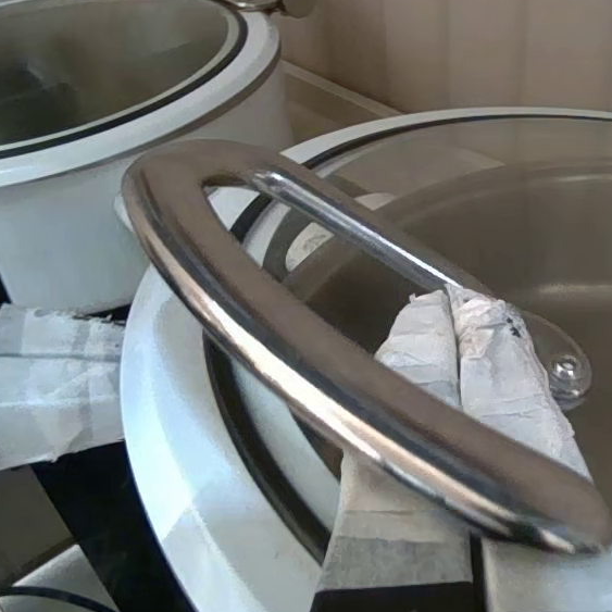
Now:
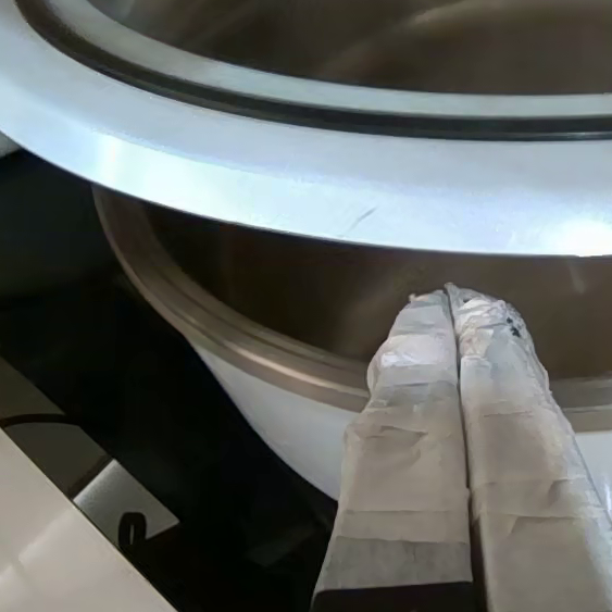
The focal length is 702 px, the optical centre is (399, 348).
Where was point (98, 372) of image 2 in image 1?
[139, 604]
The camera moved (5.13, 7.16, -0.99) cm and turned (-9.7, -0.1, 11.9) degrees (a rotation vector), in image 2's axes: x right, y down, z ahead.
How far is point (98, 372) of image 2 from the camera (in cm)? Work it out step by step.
Match in image 1: (139, 604)
Lens distortion: small
Corrected for the turn = (139, 604) rotated by (9.7, 0.1, -11.9) degrees = (197, 521)
Disparity in y = 521 − 372 = 149 px
Pixels from centre = 521 − 348 = 173 px
Depth = (focal length × move down − pixels from centre × move ahead) / disparity = (702 × 7.16 − 173 × (-0.99)) / 149 = (5026.32 − (-171.27)) / 149 = 5197.59 / 149 = 34.9 cm
